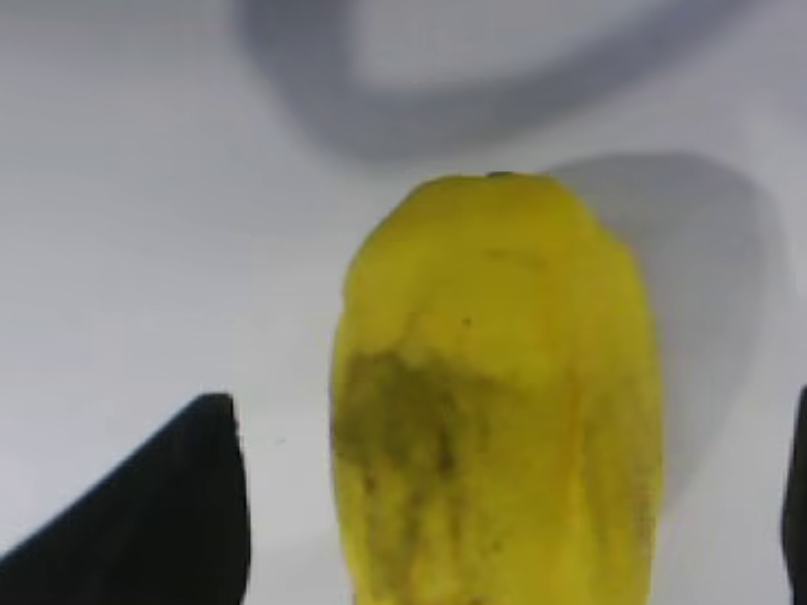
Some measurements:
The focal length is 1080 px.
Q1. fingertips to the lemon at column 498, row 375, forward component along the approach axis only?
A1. Estimated 0.5 in.

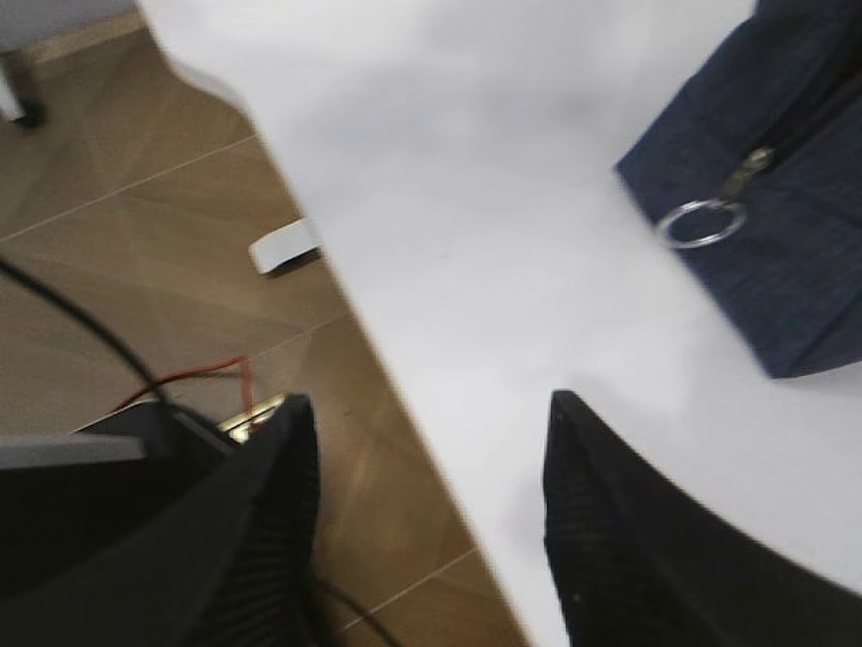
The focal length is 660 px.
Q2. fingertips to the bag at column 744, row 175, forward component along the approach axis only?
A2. Estimated 5.1 in.

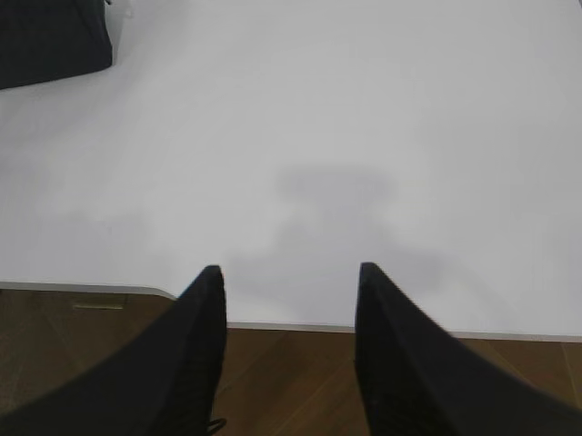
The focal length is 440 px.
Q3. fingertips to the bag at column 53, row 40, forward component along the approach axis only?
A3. Estimated 14.7 in.

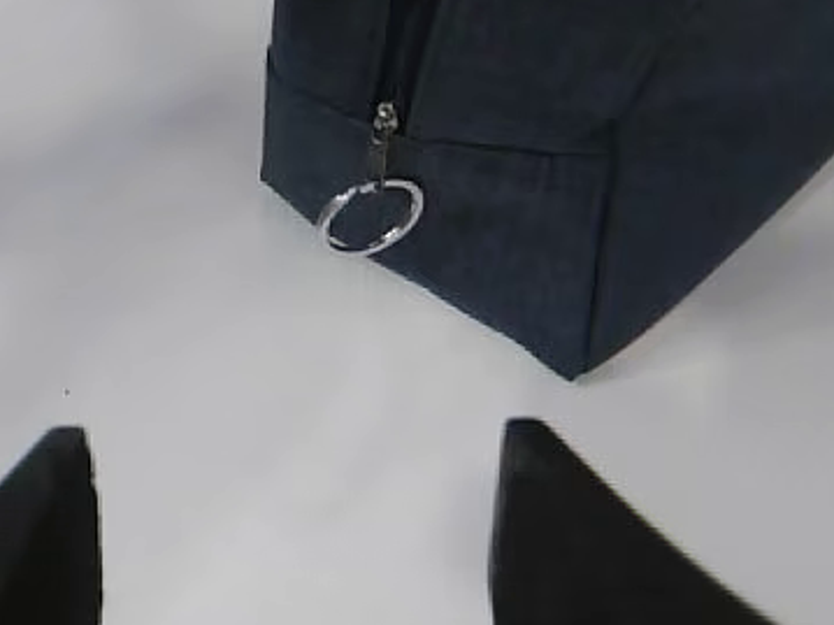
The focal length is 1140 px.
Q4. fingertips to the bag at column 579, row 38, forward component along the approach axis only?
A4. Estimated 5.2 in.

